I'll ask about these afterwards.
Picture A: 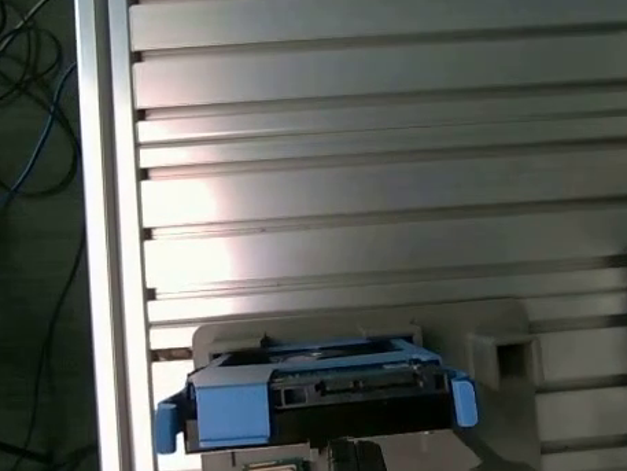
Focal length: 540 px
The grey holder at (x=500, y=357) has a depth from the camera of 0.340 m.
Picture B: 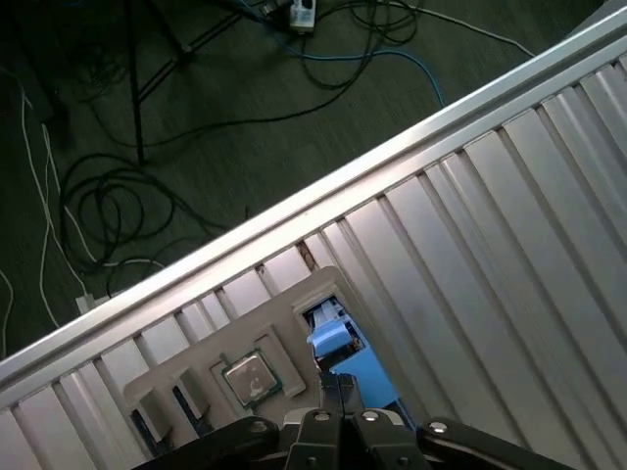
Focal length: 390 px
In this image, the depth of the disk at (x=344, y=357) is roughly 0.172 m.
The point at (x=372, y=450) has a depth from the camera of 0.094 m.
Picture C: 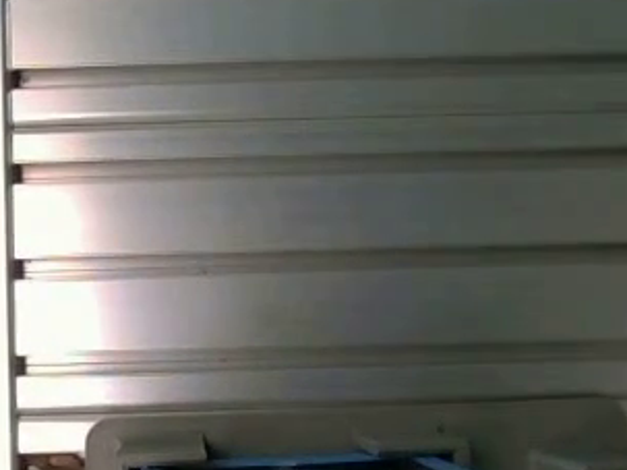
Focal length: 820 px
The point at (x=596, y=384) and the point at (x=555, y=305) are 0.036 m apart.
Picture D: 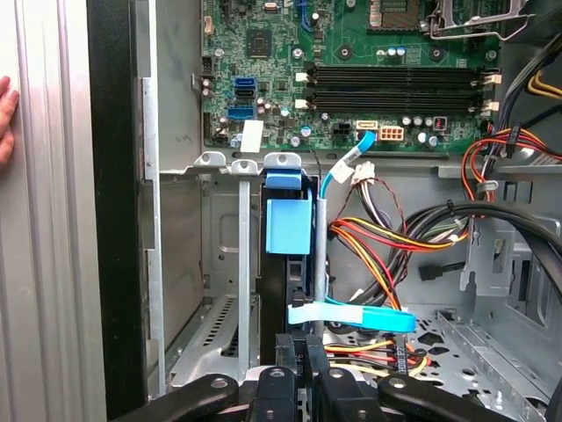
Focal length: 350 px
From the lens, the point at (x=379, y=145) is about 0.294 m away.
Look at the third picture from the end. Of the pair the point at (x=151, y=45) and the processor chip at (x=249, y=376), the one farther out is the point at (x=151, y=45).
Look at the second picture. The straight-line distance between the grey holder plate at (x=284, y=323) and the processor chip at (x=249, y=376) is 0.050 m.
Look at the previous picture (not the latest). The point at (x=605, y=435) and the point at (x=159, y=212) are 0.203 m apart.
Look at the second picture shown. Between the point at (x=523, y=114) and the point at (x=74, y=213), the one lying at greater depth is the point at (x=74, y=213).
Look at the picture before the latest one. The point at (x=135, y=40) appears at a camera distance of 0.344 m.
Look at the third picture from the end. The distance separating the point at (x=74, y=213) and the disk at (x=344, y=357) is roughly 1.264 m.
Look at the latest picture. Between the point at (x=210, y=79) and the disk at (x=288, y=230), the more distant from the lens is the point at (x=210, y=79).
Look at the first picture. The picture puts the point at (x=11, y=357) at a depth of 1.172 m.
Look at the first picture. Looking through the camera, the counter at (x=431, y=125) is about 0.367 m away.
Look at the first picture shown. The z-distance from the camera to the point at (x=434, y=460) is 0.339 m.
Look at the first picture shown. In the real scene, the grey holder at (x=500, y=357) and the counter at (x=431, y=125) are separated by 0.159 m, point to point.
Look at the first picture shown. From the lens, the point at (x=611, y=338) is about 0.357 m away.
